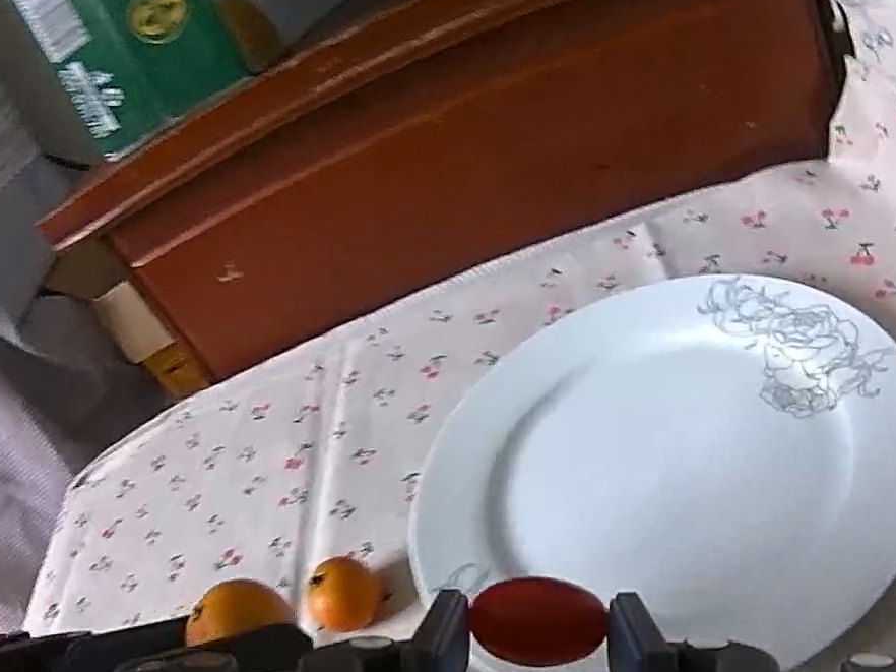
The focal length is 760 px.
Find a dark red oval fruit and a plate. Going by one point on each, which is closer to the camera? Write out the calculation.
Dark red oval fruit: at (540, 625), depth ≈ 13.2 cm
Plate: at (678, 461), depth ≈ 28.9 cm
Comparison: 13.2 < 28.9
Closer to the camera: dark red oval fruit
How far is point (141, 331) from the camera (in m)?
0.594
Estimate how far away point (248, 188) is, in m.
0.390
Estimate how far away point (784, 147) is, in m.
0.392
